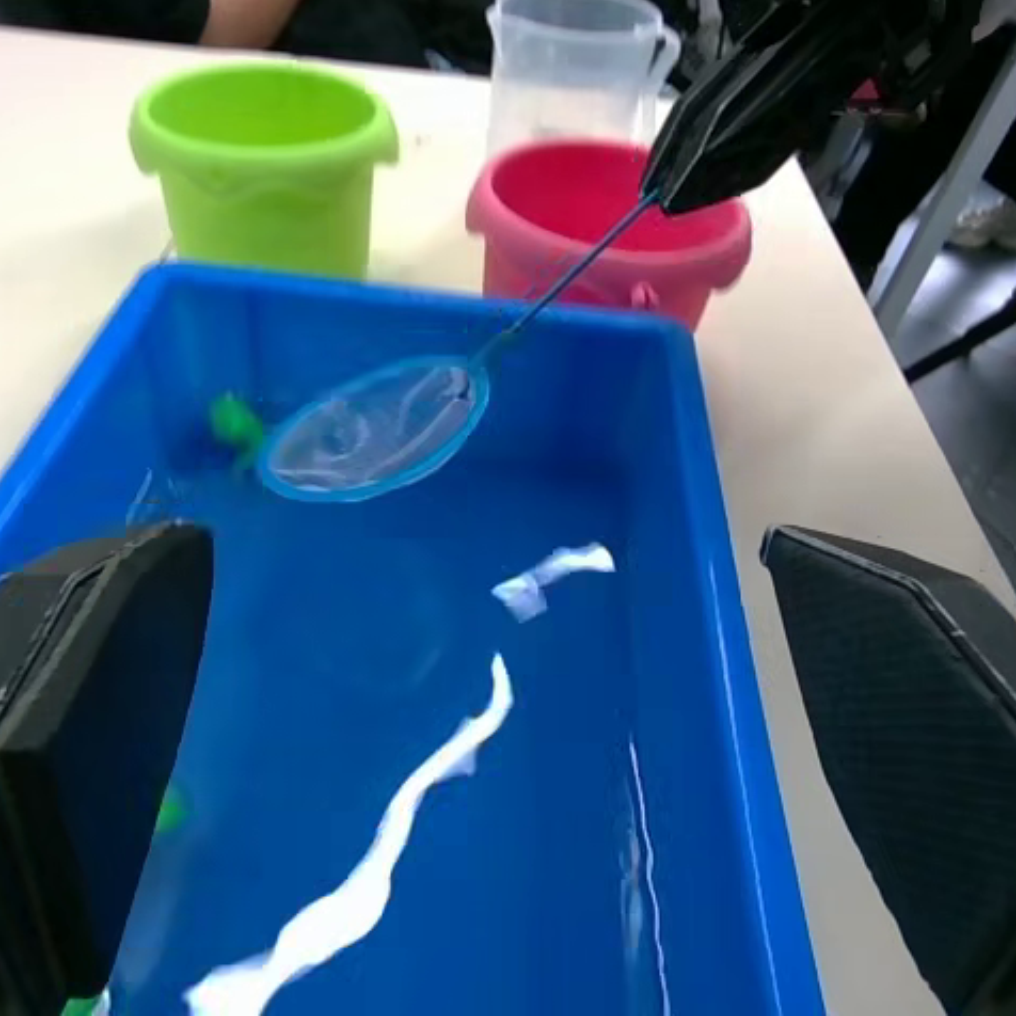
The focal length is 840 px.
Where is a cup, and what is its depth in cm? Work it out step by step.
Pixel: (583, 60)
Opposite edges: (492, 72), (672, 69)
Size in the image = √((672 - 492)² + (72 - 69)²) = 180 px
Real size ≈ 9.7 cm
Distance from the camera = focal length × real size / size in the image = 840 × 9.7 / 180 = 45.3 cm
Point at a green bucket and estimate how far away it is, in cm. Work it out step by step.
Pixel: (299, 171)
Opposite edges: (132, 147), (371, 177)
Size in the image = √((371 - 132)² + (177 - 147)²) = 241 px
Real size ≈ 10.7 cm
Distance from the camera = focal length × real size / size in the image = 840 × 10.7 / 241 = 37.3 cm
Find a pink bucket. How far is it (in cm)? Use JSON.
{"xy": [545, 199], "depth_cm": 41.3}
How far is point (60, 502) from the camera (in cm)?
23.4
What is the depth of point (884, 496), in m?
0.356
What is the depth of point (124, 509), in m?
0.270
